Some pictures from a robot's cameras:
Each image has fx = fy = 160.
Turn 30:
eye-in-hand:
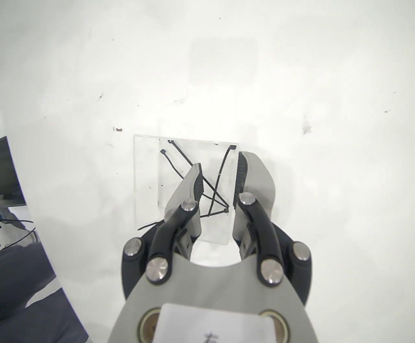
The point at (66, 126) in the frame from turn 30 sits 7.2 inches from the camera.
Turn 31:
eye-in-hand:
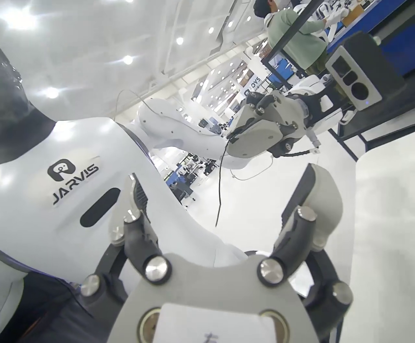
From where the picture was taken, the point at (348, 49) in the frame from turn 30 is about 5.3 inches away.
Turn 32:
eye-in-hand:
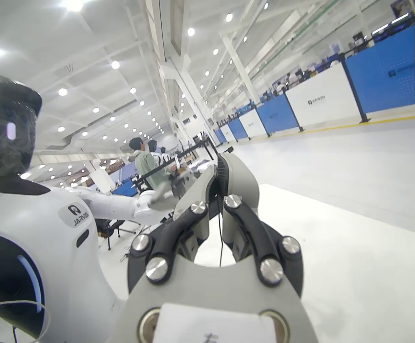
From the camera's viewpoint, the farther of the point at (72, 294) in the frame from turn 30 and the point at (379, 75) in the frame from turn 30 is the point at (72, 294) in the frame from turn 30.
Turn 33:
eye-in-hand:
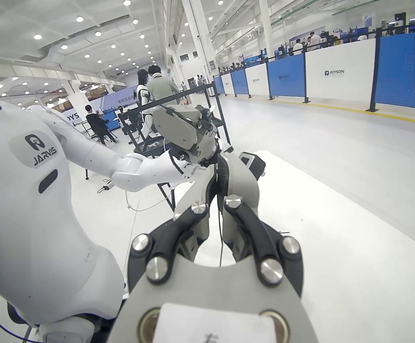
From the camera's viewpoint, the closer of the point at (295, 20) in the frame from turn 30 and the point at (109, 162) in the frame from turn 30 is the point at (295, 20) in the frame from turn 30.
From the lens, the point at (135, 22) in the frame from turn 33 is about 180.4 inches away.
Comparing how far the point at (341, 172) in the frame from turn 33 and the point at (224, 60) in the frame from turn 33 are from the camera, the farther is the point at (224, 60) in the frame from turn 33.
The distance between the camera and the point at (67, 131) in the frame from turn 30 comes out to 7.2 inches.
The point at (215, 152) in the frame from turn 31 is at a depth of 18.2 inches.
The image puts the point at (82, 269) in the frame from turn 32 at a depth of 14.0 inches.
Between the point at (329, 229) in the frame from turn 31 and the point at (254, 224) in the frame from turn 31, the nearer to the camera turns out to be the point at (329, 229) in the frame from turn 31.
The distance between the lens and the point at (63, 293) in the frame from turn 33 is 12.2 inches.
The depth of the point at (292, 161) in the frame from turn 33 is 78.7 inches.
